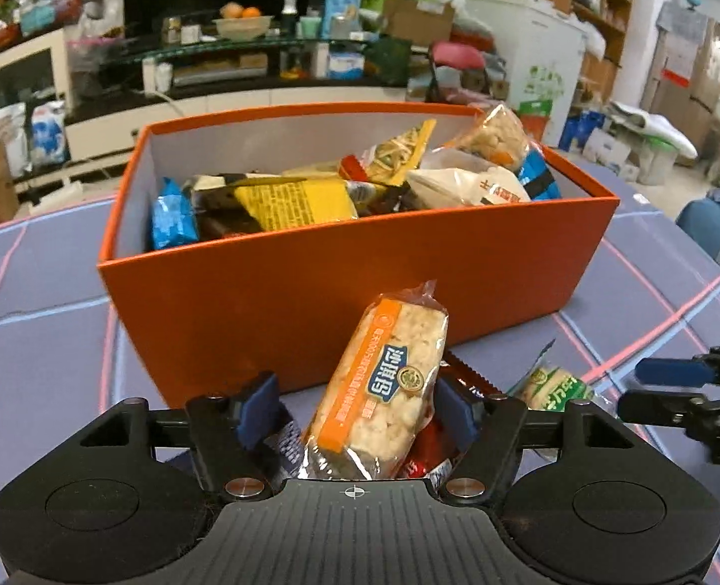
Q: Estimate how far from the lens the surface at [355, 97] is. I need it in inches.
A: About 52.7in.
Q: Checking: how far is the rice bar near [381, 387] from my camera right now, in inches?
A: About 5.1in.
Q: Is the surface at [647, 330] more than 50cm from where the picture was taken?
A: No.
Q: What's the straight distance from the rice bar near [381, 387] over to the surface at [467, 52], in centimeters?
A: About 156.1cm.
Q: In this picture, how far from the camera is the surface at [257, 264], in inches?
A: About 5.1in.
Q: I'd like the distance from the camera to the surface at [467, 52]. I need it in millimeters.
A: About 1247mm.
